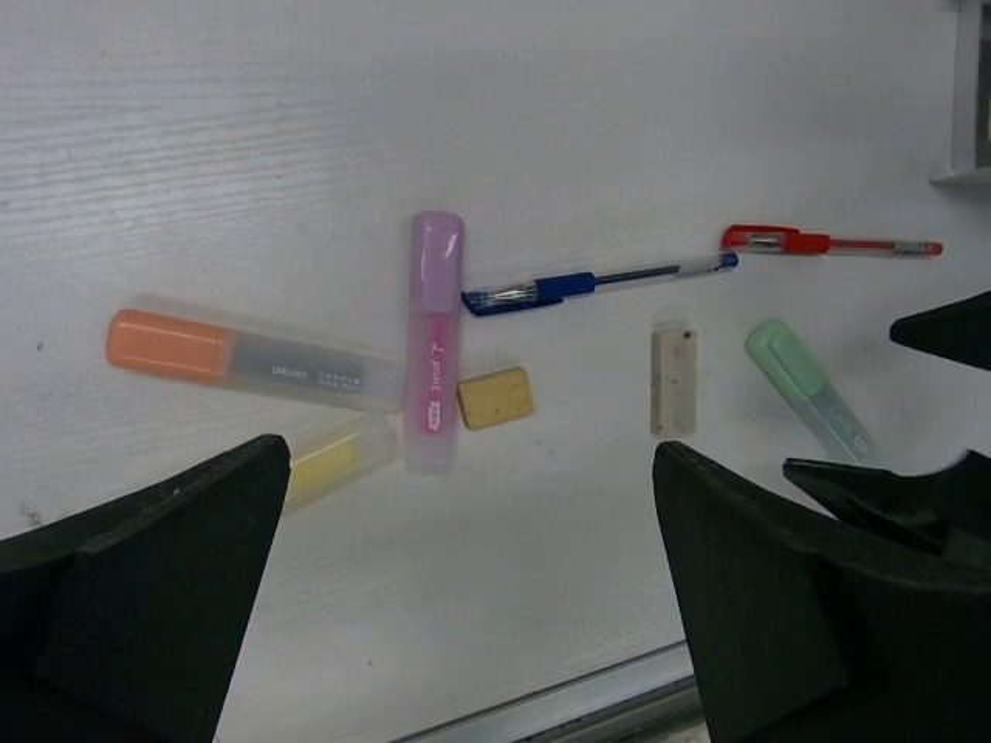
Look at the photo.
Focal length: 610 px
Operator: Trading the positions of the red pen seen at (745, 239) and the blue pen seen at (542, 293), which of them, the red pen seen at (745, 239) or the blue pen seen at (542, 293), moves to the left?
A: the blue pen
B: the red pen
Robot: B
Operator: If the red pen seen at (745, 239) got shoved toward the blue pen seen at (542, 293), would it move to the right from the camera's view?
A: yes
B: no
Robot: B
